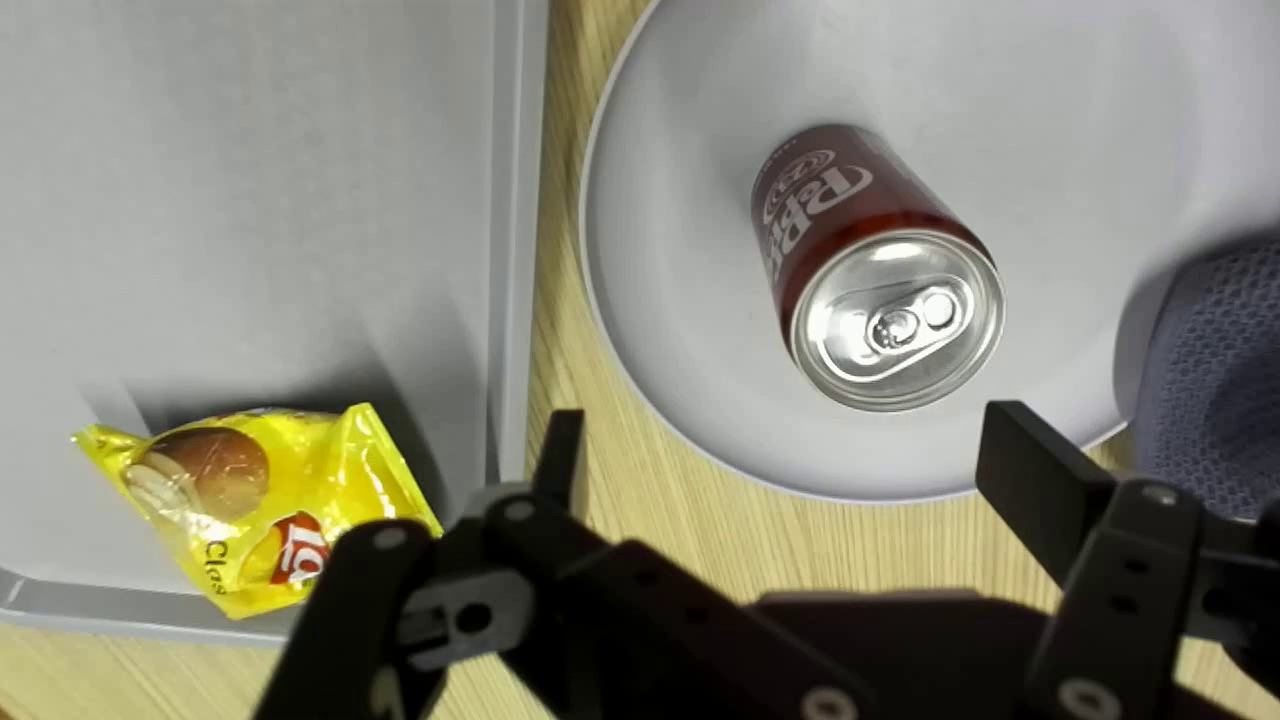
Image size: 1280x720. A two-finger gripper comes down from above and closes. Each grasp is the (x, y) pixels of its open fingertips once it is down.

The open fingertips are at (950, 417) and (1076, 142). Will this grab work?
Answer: No

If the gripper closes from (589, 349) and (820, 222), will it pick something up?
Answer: No

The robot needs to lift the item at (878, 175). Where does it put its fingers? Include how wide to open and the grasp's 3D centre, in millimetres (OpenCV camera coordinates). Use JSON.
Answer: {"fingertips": [[753, 344], [999, 203]], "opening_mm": 77, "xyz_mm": [64, -21, 210]}

